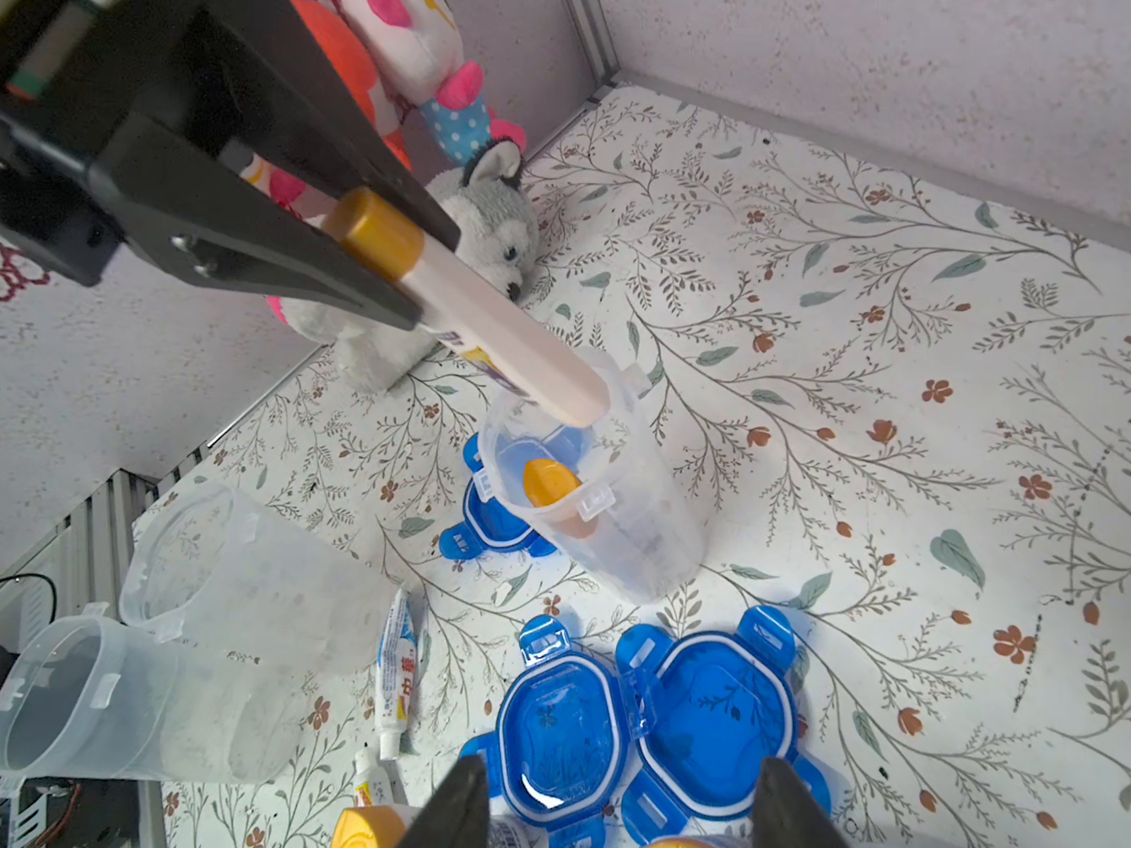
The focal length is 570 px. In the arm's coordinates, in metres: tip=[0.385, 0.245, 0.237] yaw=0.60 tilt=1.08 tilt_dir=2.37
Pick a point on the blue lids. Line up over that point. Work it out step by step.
Blue lids: pixel (705, 721)
Going straight down, the gripper lands at: (780, 846)
Error right in the image ~ -0.032 m
Error up in the image ~ 0.054 m
Image right, in the arm's axes = (cos(yaw), sin(yaw)) = (cos(0.60), sin(0.60)) = (0.825, 0.565)
Image up, in the arm's axes = (-sin(yaw), cos(yaw)) = (-0.565, 0.825)
Move = error right * image right + error up * image up = -0.032 * (0.825, 0.565) + 0.054 * (-0.565, 0.825) = (-0.057, 0.026) m
Goal = tip + move = (0.385, 0.245) + (-0.057, 0.026) = (0.328, 0.271) m
Length of the move = sqrt((-0.057)**2 + 0.026**2) = 0.063 m
Lined up before the move (within 0.02 m)? 0.063 >= 0.02, so no
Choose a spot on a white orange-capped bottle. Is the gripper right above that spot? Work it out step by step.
White orange-capped bottle: pixel (501, 334)
Going straight down, the gripper lands at: (780, 846)
Error right in the image ~ -0.047 m
Error up in the image ~ 0.126 m
Image right, in the arm's axes = (cos(yaw), sin(yaw)) = (cos(0.60), sin(0.60)) = (0.825, 0.565)
Image up, in the arm's axes = (-sin(yaw), cos(yaw)) = (-0.565, 0.825)
Move = error right * image right + error up * image up = -0.047 * (0.825, 0.565) + 0.126 * (-0.565, 0.825) = (-0.110, 0.077) m
Goal = tip + move = (0.385, 0.245) + (-0.110, 0.077) = (0.275, 0.322) m
Length of the move = sqrt((-0.110)**2 + 0.077**2) = 0.134 m
Lined up (within 0.02 m)? 0.134 >= 0.02, so no
